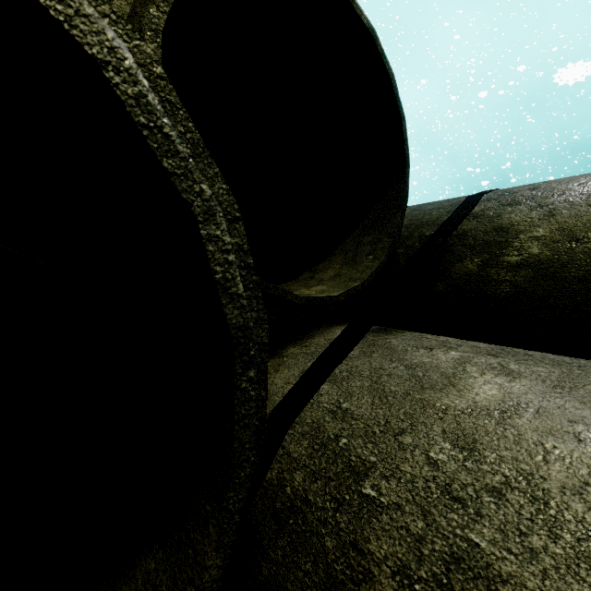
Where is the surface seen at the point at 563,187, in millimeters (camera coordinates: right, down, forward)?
(1768, -709, 1947)

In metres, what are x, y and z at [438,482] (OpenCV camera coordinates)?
(0.39, 0.51, 0.80)

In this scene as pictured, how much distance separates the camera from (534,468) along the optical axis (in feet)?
2.42

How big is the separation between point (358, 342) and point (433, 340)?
398 millimetres

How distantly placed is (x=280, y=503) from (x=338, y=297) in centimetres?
111

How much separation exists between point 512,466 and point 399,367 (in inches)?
20.0

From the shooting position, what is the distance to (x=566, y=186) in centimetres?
195

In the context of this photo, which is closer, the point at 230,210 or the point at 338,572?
the point at 230,210

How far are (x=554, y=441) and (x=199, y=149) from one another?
3.76 feet

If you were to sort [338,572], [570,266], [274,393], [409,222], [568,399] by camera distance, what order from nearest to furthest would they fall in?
[338,572] → [568,399] → [274,393] → [570,266] → [409,222]

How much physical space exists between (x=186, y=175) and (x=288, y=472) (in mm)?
1026

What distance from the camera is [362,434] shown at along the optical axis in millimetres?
1020

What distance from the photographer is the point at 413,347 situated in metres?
1.37

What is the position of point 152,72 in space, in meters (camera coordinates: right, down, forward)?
(-0.29, -0.46, 0.61)

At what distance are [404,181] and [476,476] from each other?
200 centimetres

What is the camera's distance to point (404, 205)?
2.24m

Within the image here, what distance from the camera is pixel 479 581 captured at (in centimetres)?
64

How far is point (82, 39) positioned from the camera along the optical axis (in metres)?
0.44

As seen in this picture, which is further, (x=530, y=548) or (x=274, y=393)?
(x=274, y=393)

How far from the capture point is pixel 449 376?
1108 millimetres

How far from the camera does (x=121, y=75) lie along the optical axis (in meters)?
0.48

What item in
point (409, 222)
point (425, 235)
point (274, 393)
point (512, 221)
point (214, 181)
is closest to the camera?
point (214, 181)

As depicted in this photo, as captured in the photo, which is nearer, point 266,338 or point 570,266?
point 266,338
